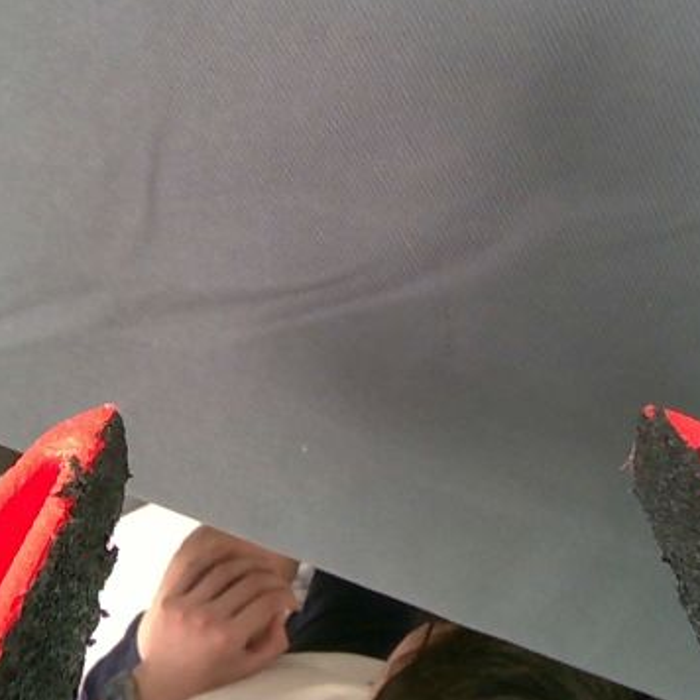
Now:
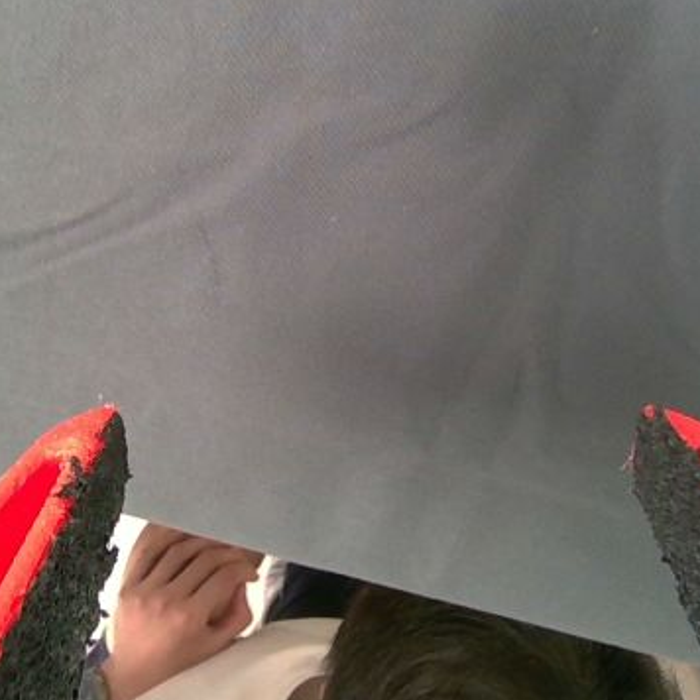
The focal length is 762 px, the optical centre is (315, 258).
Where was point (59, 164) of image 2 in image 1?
[316, 229]
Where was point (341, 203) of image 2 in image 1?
[585, 293]
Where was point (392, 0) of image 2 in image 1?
[678, 110]
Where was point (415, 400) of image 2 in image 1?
[616, 483]
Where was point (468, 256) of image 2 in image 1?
out of view
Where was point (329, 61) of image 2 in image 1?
[604, 161]
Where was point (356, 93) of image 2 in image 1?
[624, 192]
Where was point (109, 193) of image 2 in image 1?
[359, 261]
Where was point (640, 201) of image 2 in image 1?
out of view
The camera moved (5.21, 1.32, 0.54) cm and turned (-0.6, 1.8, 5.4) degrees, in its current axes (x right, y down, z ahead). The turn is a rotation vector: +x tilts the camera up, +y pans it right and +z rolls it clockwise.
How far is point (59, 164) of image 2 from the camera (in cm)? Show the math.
Same point in image 1: (316, 229)
Lens distortion: small
Without the rotation = (316, 229) rotated by (0.6, -1.8, -5.4) degrees = (289, 222)
Disparity in x = 289 - 59 = 230 px
Pixels from centre = 289 - 315 = -26 px
Depth = (focal length × move right - pixels from centre × move ahead) / disparity = (762 × 5.21 - (-26) × 0.54) / 230 = (3970.02 - (-14.04)) / 230 = 3984.06 / 230 = 17.3 cm
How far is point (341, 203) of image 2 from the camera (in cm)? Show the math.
Same point in image 1: (585, 293)
Lens distortion: small
Without the rotation = (585, 293) rotated by (0.6, -1.8, -5.4) degrees = (560, 261)
Disparity in x = 560 - 341 = 219 px
Pixels from centre = 560 - 315 = 245 px
Depth = (focal length × move right - pixels from centre × move ahead) / disparity = (762 × 5.21 - 245 × 0.54) / 219 = (3970.02 - 132.3) / 219 = 3837.72 / 219 = 17.5 cm
